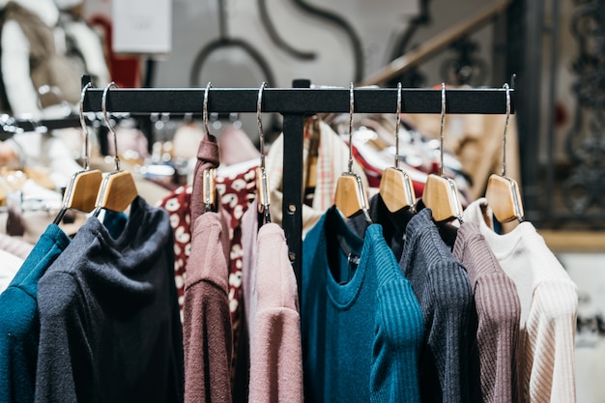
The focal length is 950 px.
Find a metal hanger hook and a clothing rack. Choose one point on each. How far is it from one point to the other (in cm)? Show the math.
Metal hanger hook: at (505, 129), depth ≈ 121.3 cm
Clothing rack: at (295, 121), depth ≈ 121.6 cm
Difference across the image ≈ 26.9 cm
Depth difference = 121.6 − 121.3 = 0.3 cm
Distance = √(difference across the image² + depth difference²) = √(26.9² + 0.3²) = 26.9 cm
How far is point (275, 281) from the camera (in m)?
1.09
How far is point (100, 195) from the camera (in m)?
1.20
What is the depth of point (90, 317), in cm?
111.2
